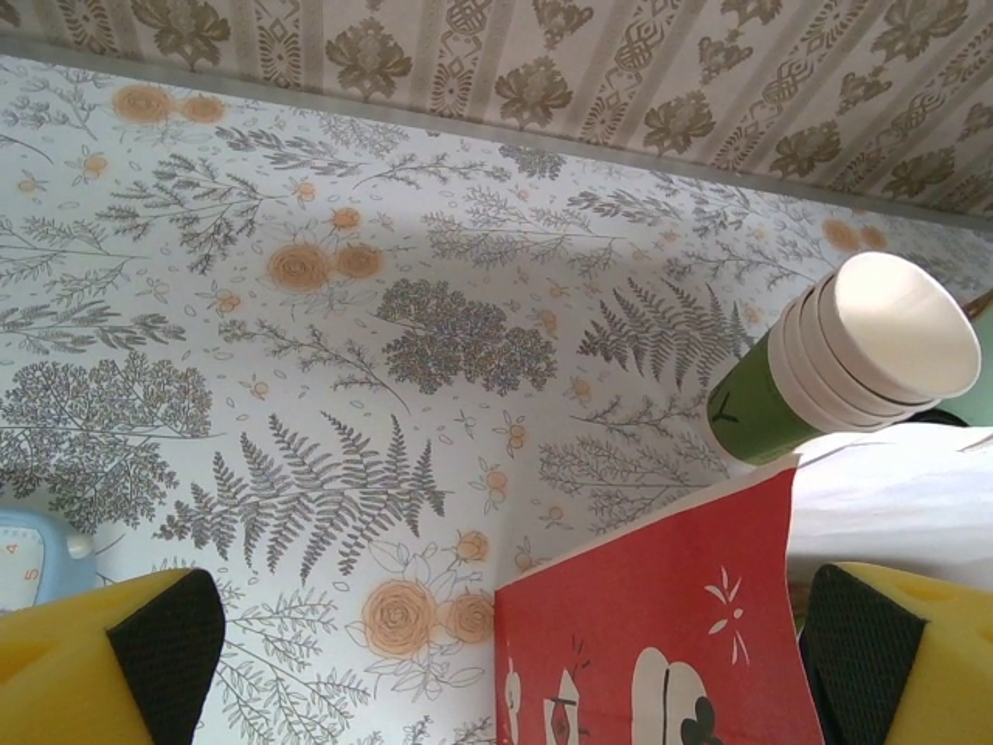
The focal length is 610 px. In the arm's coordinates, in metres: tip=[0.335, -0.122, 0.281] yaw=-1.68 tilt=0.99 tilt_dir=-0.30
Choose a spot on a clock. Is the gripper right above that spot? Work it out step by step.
Clock: pixel (47, 559)
Spot straight below the gripper: (376, 677)
Error right in the image ~ -0.153 m
Error up in the image ~ 0.043 m
Image right, in the arm's axes = (cos(yaw), sin(yaw)) = (cos(-1.68), sin(-1.68)) = (-0.109, -0.994)
Image up, in the arm's axes = (-sin(yaw), cos(yaw)) = (0.994, -0.109)
Move = error right * image right + error up * image up = -0.153 * (-0.109, -0.994) + 0.043 * (0.994, -0.109) = (0.059, 0.147) m
Goal = tip + move = (0.335, -0.122) + (0.059, 0.147) = (0.394, 0.025) m
Distance to move = sqrt(0.059**2 + 0.147**2) = 0.158 m
Lined up (within 0.02 m)? 0.158 >= 0.02, so no
